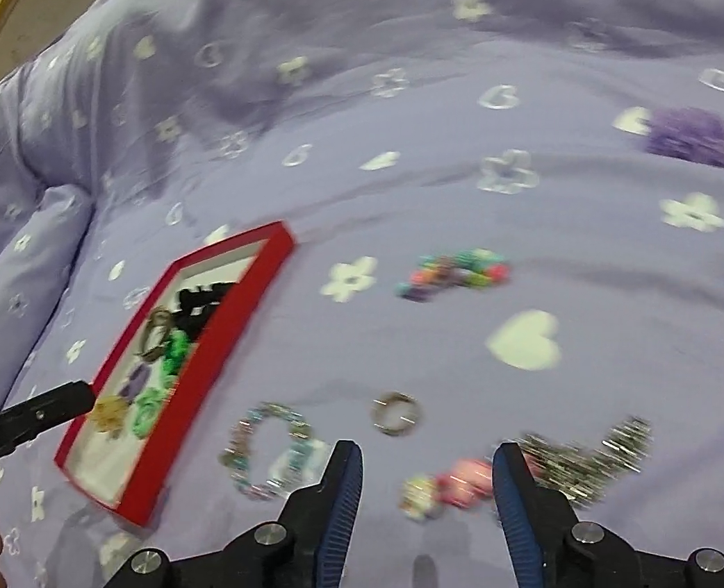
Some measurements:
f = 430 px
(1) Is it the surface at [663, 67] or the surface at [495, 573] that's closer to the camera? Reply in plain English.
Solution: Between the surface at [663, 67] and the surface at [495, 573], the one closer to the camera is the surface at [495, 573].
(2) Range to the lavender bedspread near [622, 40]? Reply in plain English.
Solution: Seen from the camera, the lavender bedspread near [622, 40] lies at a depth of 336 millimeters.
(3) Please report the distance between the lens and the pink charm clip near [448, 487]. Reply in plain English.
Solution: The camera's distance to the pink charm clip near [448, 487] comes out to 169 millimeters.
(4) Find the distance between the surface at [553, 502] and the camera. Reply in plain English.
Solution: The surface at [553, 502] has a depth from the camera of 80 millimeters.
